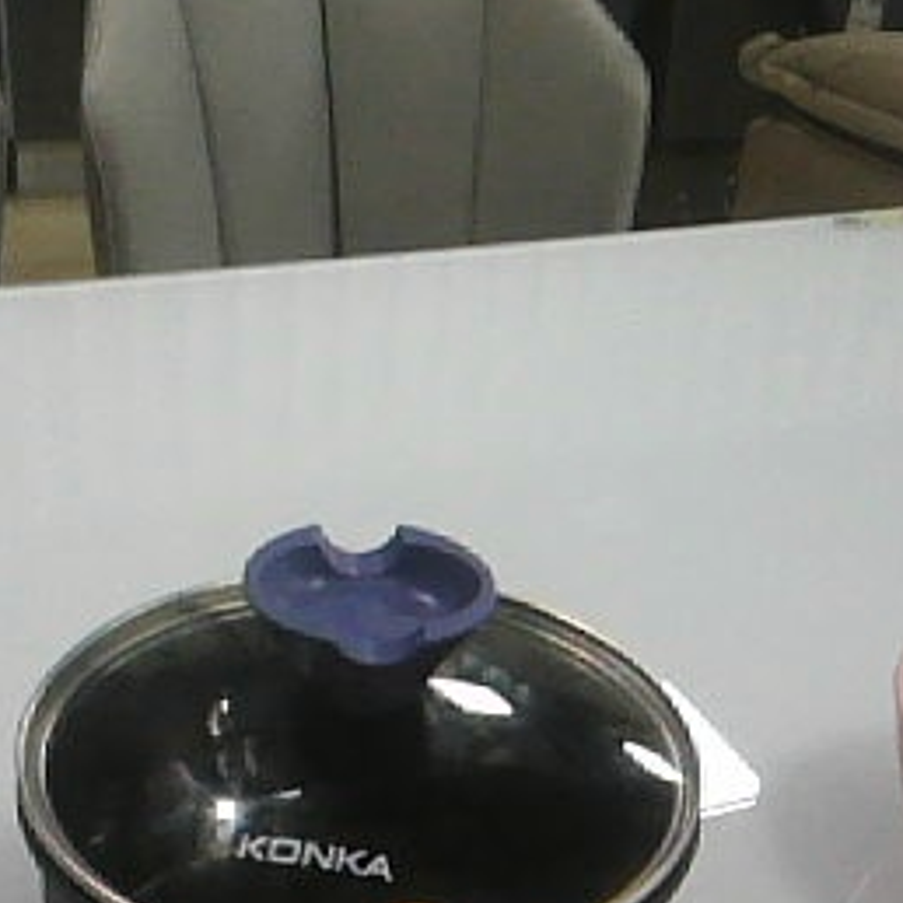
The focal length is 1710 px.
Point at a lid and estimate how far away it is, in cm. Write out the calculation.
Position in the image: (232, 757)
Opposite edges: (39, 693), (695, 797)
Span in pixels = √((695 − 39)² + (797 − 693)²) = 664 px
Physical span ≈ 17.1 cm
Depth = focal length × physical span / span in pixels = 1710 × 17.1 / 664 = 44.0 cm
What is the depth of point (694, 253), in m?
1.070
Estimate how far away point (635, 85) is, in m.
1.438
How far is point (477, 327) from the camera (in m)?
0.941
